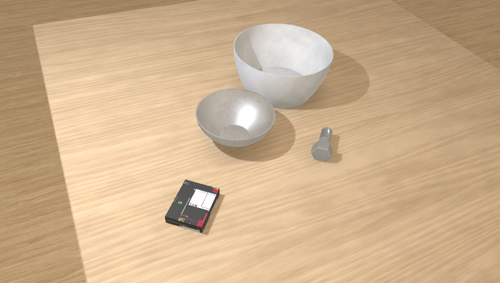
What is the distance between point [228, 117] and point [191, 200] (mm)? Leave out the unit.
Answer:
201
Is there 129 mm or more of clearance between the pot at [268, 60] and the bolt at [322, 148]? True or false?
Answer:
False.
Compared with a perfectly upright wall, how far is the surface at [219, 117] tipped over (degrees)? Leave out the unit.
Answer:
48
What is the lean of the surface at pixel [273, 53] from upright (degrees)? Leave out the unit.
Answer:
20
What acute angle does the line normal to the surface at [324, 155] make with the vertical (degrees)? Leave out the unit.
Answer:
90
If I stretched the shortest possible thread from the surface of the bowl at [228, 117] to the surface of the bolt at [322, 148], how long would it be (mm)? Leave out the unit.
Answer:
78
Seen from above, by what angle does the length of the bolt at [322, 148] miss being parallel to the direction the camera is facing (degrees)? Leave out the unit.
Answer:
14
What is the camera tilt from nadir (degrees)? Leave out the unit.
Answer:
46
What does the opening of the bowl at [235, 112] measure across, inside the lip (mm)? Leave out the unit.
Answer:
132
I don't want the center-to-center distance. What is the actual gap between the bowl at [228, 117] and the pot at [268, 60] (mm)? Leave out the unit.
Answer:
17
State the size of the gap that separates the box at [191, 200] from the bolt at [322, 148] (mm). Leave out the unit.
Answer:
174
